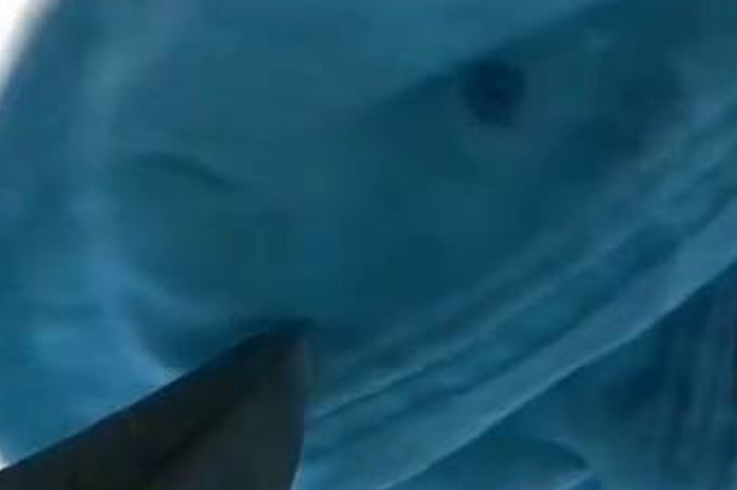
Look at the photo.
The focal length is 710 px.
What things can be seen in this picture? A dark, pointed gripper tip and a blue, ridged, soft-looking surface with a dark round spot are in view.
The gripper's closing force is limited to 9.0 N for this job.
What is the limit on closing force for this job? The closing force is limited to 9.0 N.
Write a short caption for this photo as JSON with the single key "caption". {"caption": "A dark pointed gripper tip in front of a blurry blue surface"}
What's the fingertip-to-target distance if the target is the point @ column 523, row 480? Measure in meters. 0.033 metres
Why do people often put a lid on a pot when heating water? A lid keeps heat and steam in, so the water boils sooner.
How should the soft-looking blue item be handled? Grip it gently and lift slowly so that it doesn't snag or tear.
